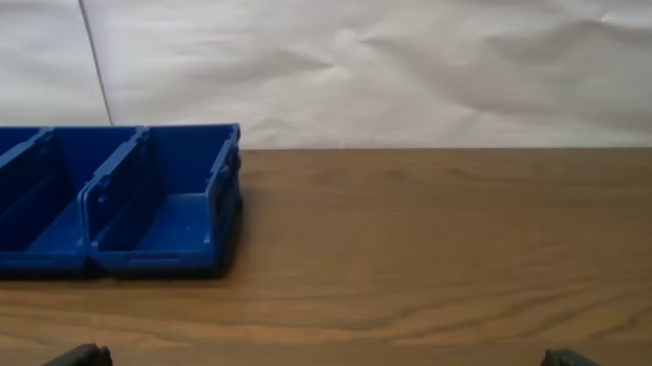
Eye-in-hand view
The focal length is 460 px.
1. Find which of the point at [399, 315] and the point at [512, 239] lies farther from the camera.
The point at [512, 239].
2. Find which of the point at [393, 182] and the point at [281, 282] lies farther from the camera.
The point at [393, 182].
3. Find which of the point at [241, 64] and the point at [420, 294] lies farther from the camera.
The point at [241, 64].
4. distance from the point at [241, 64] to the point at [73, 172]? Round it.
Roughly 23 centimetres.
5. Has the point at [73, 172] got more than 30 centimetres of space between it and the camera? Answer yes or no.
Yes.
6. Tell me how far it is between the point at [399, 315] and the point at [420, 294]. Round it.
Roughly 3 centimetres.
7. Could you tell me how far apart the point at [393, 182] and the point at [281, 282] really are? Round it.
Roughly 22 centimetres.
